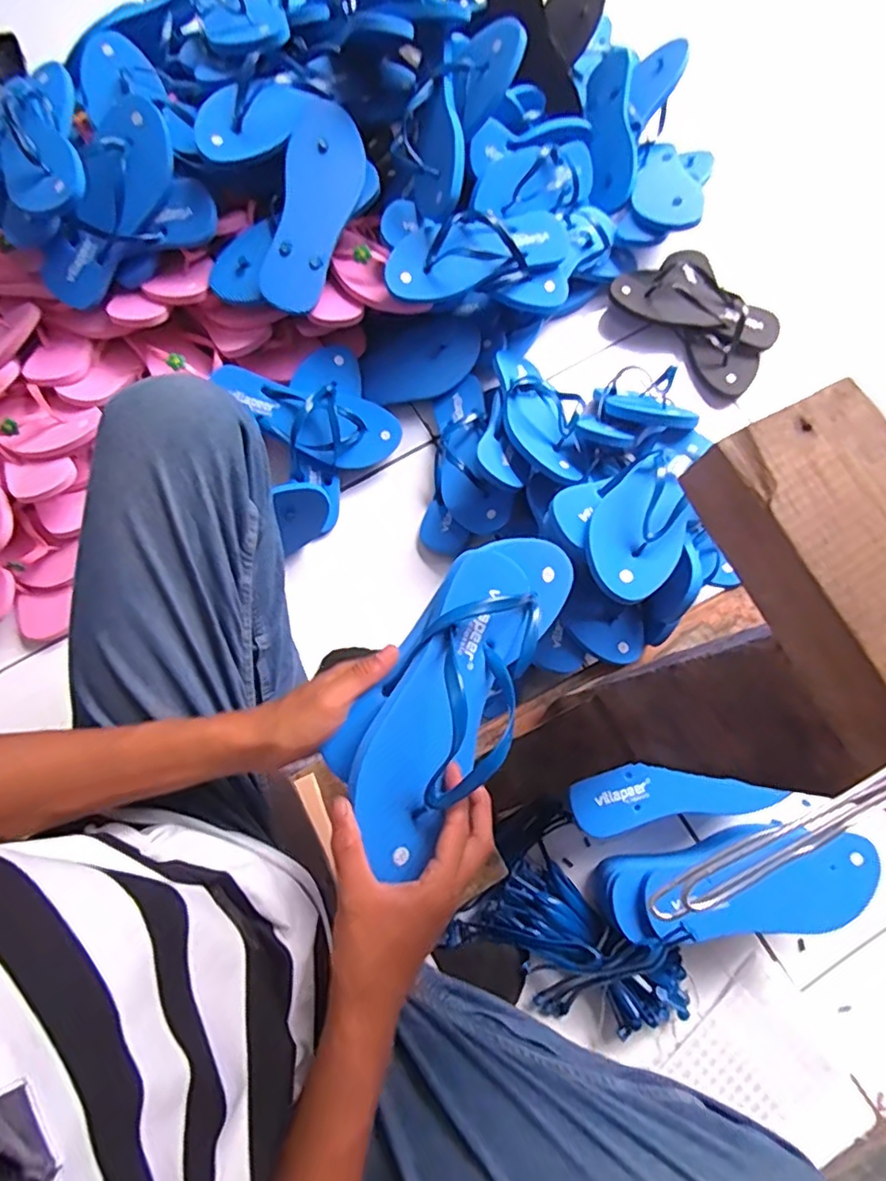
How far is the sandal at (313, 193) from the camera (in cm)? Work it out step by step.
Opposite edges: (336, 104), (292, 316)
True size ≈ 26.2 cm
Apparent size = √((336 - 292)² + (316 - 104)²) = 217 px
Focal length ≈ 590 px
Distance = focal length · true size / apparent size = 590 · 26.2 / 217 = 71.2 cm
